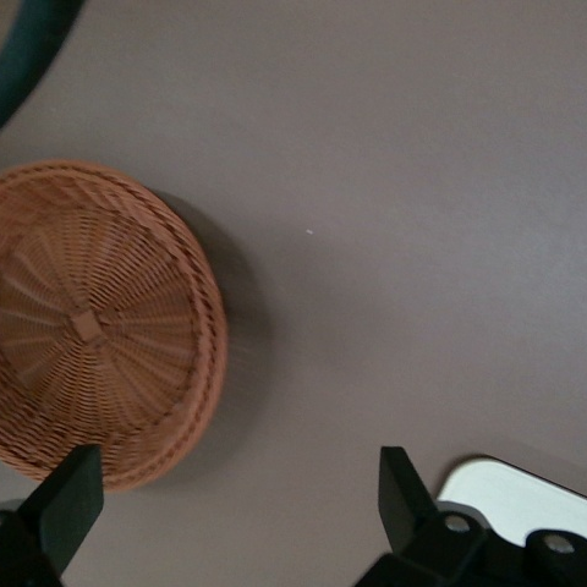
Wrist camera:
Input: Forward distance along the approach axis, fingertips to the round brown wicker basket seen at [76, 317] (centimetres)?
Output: Roughly 28.3 cm.
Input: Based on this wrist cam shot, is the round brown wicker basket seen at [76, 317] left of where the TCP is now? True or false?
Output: True.
